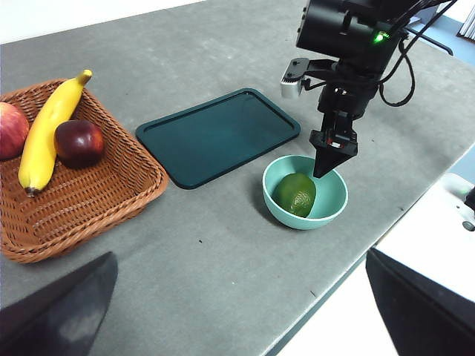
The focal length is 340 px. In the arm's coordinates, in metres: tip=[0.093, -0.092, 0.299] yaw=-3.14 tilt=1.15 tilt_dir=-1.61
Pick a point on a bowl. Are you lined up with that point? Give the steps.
Bowl: at (338, 204)
Where the gripper would land if lowered vertically: below the picture
Error right in the picture ≈ 0.158 m
Error up in the picture ≈ 0.247 m
Picture right, in the arm's axes = (cos(yaw), sin(yaw)) = (cos(-3.14), sin(-3.14)) = (-1.000, -0.002)
Picture up, in the arm's axes = (-sin(yaw), cos(yaw)) = (0.002, -1.000)
Move = error right · picture right + error up · picture up = 0.158 · (-1.000, -0.002) + 0.247 · (0.002, -1.000) = (-0.158, -0.247) m
Goal = tip + move = (0.093, -0.092) + (-0.158, -0.247) = (-0.065, -0.339) m
Length of the move = √((-0.158)² + (-0.247)²) = 0.293 m
Lined up (within 0.02 m)? 0.293 ≥ 0.02, so no
